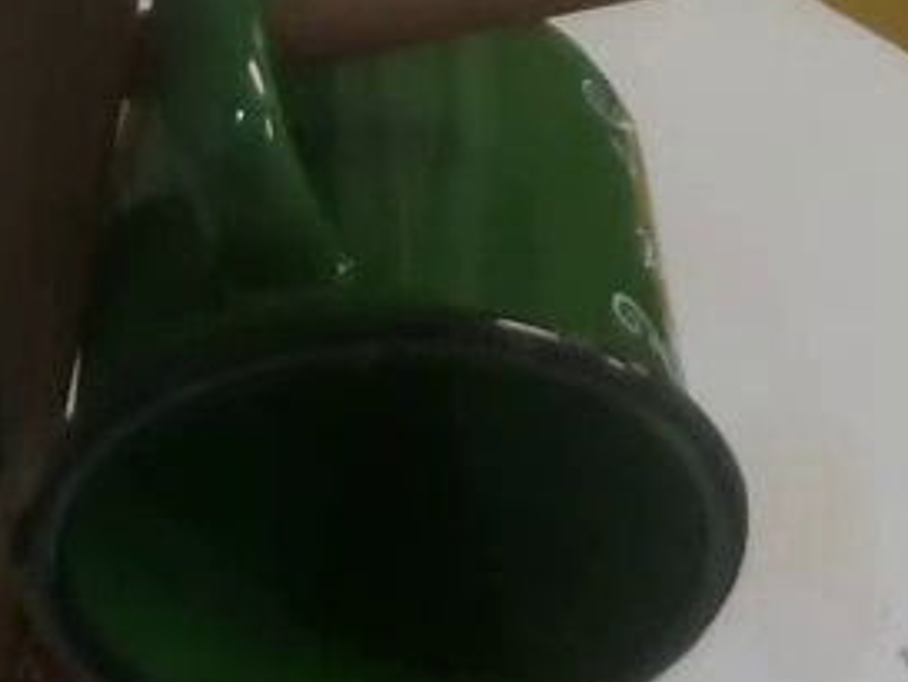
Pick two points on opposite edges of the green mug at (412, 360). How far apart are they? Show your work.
Real span ≈ 7.8 cm
Opposite edges: (94, 284), (715, 432)
Apparent span = √((715 - 94)² + (432 - 284)²) = 638 px
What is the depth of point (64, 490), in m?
0.237
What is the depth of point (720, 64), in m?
0.664
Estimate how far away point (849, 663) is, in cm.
54.9
